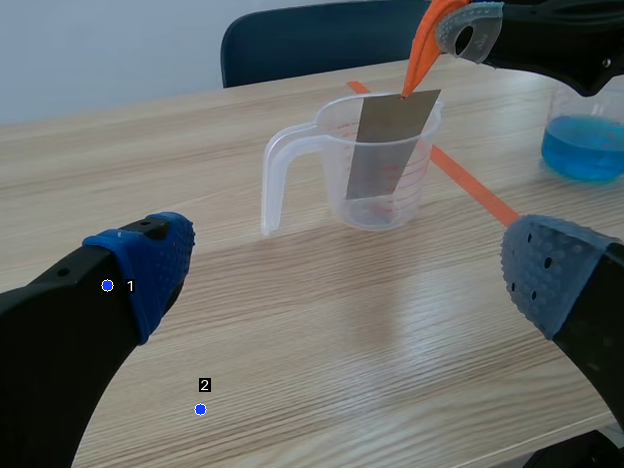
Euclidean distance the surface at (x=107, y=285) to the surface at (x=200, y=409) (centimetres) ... 17
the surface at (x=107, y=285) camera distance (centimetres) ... 8
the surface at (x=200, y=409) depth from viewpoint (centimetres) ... 22
